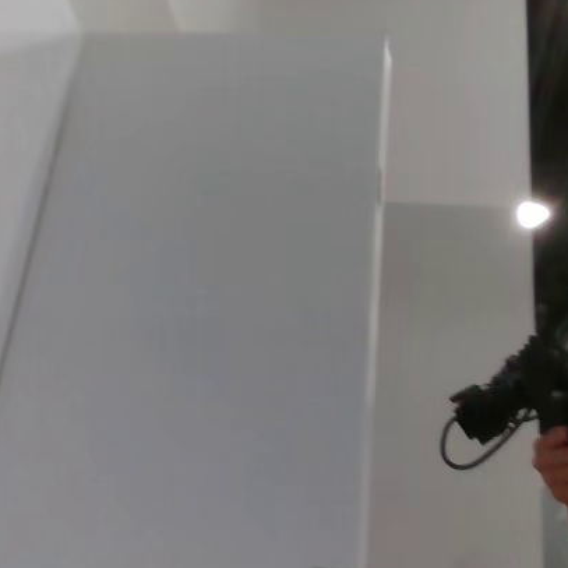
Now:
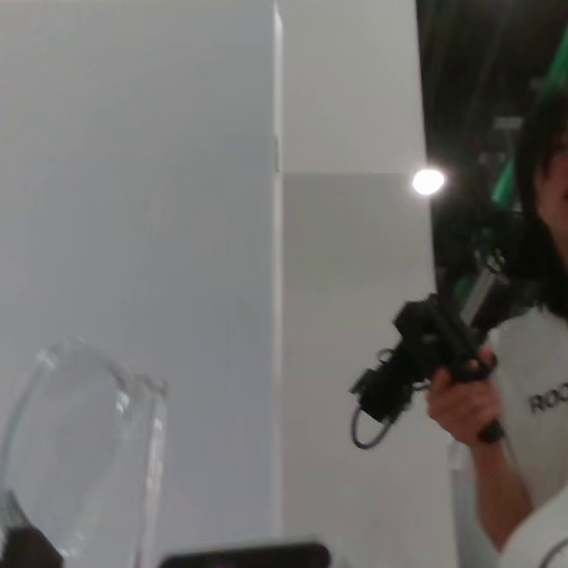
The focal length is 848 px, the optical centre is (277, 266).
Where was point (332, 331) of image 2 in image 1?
[425, 363]
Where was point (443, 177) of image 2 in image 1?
[547, 211]
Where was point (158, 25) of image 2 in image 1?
[271, 59]
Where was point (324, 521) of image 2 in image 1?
[408, 554]
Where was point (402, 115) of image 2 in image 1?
[508, 149]
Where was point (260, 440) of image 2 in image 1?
[349, 466]
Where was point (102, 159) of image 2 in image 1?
[212, 185]
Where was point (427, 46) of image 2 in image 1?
[537, 79]
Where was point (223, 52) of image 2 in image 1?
[333, 86]
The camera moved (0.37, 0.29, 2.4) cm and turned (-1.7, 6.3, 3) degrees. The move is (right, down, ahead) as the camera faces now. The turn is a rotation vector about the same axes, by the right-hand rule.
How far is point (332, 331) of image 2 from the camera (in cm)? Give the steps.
Match in image 1: (425, 363)
Lens distortion: small
Without the rotation = (425, 363) rotated by (1.7, -6.3, -3) degrees = (334, 331)
Parallax in x = 334 - 332 = 2 px, too small to triangulate
Estimated depth ≈ 192.4 cm
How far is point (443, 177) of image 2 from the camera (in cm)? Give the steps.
Match in image 1: (547, 211)
Lens distortion: small
Without the rotation = (547, 211) rotated by (1.7, -6.3, -3) degrees = (444, 176)
Parallax in x = 444 - 443 = 1 px, too small to triangulate
Estimated depth ≈ 517.7 cm
